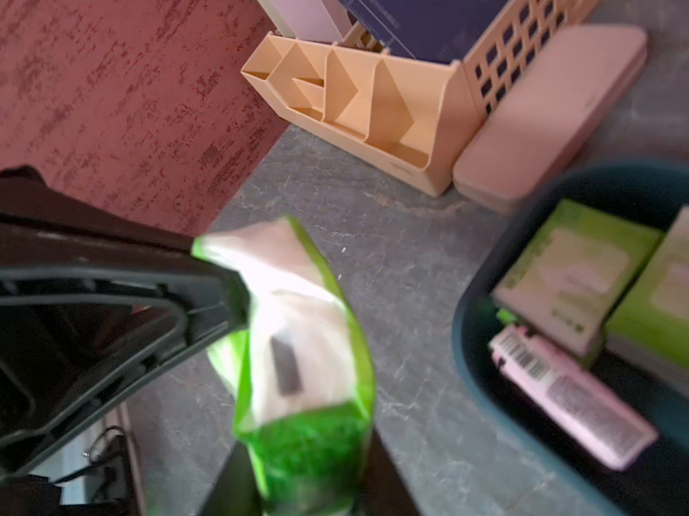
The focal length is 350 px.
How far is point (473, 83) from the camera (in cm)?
28.6
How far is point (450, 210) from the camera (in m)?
0.323
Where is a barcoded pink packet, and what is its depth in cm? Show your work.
Location: (576, 400)
Edge pixels: (549, 417), (589, 372)
Size in the image = √((589 − 549)² + (417 − 372)²) = 60 px
True size ≈ 3.0 cm
Distance from the camera = focal length × true size / size in the image = 350 × 3.0 / 60 = 17.5 cm
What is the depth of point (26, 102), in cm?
41.8
